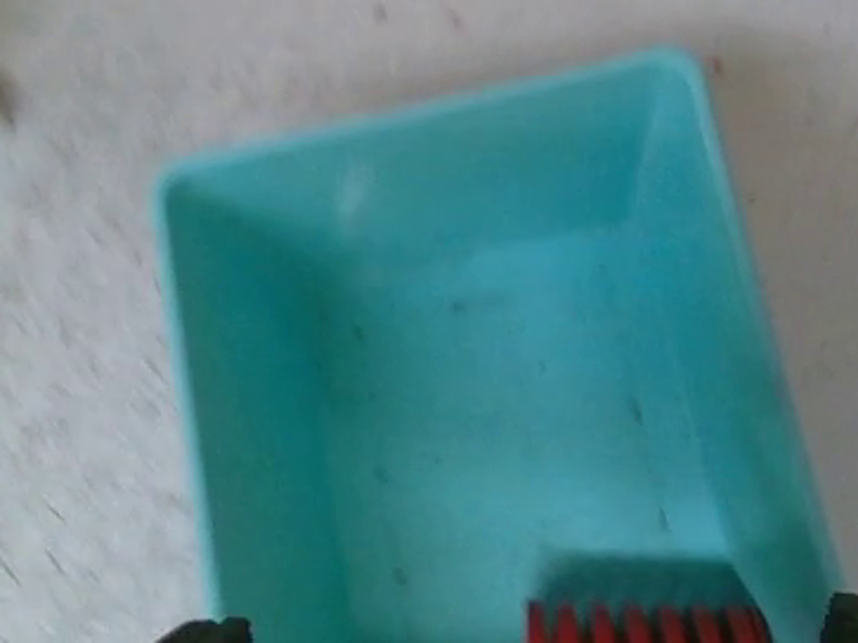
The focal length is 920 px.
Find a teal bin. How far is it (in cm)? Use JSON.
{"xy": [452, 343], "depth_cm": 23.4}
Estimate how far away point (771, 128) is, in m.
0.242
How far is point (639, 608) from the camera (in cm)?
19.6
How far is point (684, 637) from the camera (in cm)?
19.0
